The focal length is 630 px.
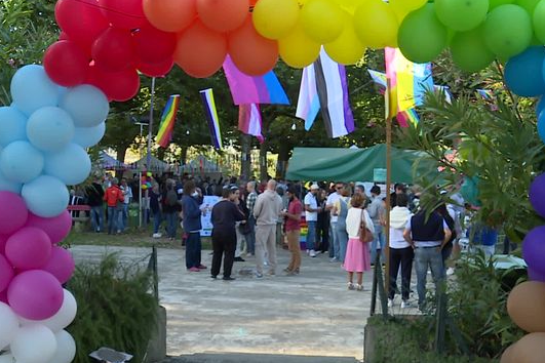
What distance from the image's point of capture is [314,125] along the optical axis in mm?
33251

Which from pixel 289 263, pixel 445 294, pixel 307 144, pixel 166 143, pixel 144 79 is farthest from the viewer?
pixel 307 144

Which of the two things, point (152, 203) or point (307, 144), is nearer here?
point (152, 203)

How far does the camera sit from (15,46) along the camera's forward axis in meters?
5.19

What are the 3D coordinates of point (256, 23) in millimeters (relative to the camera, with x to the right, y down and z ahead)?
(-107, -1030, 4071)

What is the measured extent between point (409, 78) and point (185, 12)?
3.74 meters

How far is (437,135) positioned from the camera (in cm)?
470

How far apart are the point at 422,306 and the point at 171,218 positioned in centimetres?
1248

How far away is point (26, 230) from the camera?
4.06m

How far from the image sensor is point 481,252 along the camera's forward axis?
510cm

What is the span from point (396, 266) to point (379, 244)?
4.22 metres

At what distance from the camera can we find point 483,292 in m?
4.88

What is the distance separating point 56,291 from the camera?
402cm

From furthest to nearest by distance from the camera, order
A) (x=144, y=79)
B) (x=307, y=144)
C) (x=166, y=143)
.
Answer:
1. (x=307, y=144)
2. (x=144, y=79)
3. (x=166, y=143)

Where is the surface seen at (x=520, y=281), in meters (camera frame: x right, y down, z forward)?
(1.84, 0.74, 4.64)

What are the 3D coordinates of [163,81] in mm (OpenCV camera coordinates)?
(-4450, -4093, 25598)

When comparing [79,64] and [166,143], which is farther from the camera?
[166,143]

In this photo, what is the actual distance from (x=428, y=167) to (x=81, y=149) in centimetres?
249

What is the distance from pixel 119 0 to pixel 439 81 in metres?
4.72

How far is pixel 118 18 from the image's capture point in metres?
4.09

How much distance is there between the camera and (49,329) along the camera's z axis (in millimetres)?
4187

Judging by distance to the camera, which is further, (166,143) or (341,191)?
(166,143)

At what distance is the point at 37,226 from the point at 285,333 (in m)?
4.31
